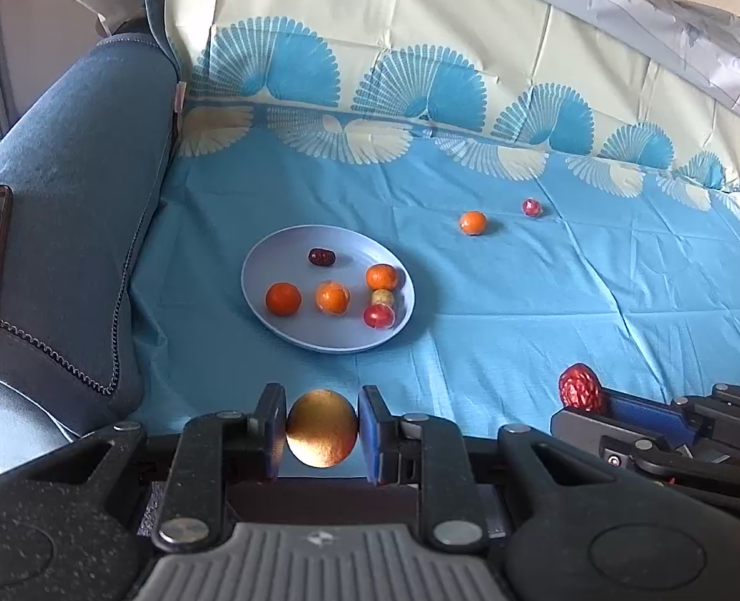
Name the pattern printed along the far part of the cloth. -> Fan or shell-like motifs
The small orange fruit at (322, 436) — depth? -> 12.7 centimetres
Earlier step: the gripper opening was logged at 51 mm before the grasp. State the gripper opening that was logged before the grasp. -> 51 mm
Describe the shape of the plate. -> The plate is round.
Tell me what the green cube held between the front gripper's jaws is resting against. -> The front gripper's jaws are holding a round golden-brown object, not a green cube.
